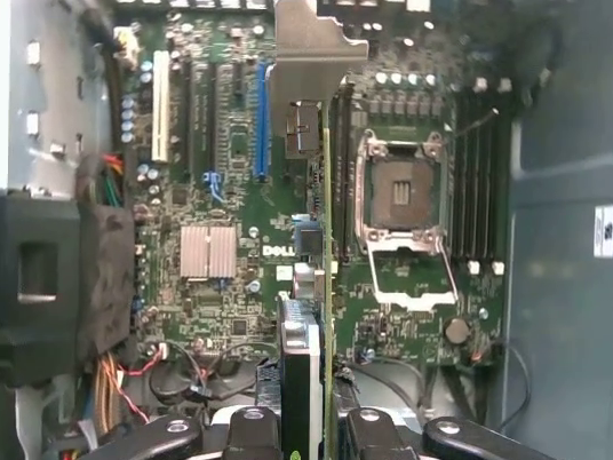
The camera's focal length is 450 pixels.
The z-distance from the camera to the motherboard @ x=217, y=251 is 36.2 centimeters.
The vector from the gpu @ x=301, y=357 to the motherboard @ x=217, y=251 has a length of 25.2 centimeters.
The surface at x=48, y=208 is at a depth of 23.0 centimeters.
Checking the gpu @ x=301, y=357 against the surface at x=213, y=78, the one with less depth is the gpu @ x=301, y=357.
